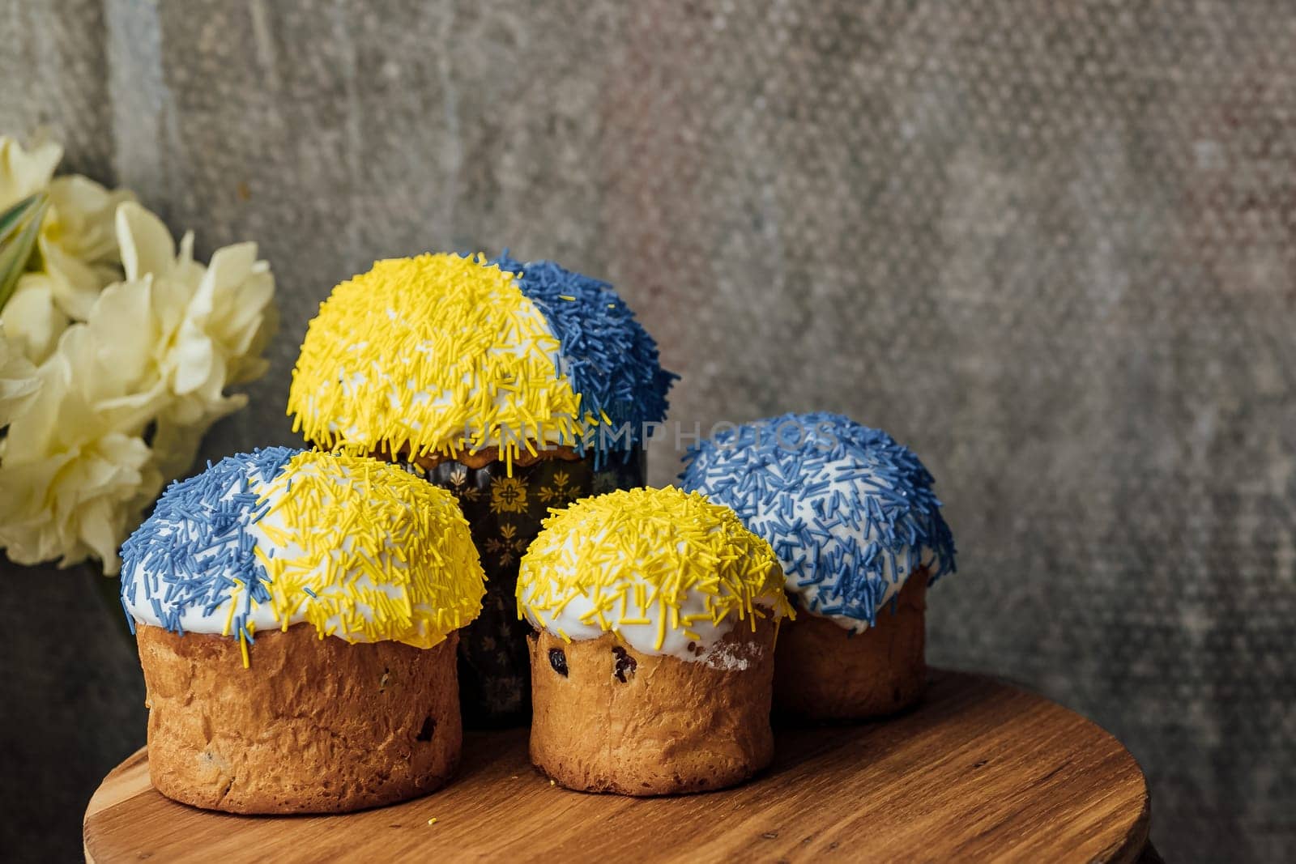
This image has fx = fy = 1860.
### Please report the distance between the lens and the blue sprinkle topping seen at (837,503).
51.2 centimeters

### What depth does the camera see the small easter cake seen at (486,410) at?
49.2 centimeters

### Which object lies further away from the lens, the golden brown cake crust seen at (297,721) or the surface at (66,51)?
the surface at (66,51)

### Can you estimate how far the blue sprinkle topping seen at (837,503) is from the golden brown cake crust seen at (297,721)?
15.7 centimeters

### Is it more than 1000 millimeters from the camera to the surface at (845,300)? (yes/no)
no

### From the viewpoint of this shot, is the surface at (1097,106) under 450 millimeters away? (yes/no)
no

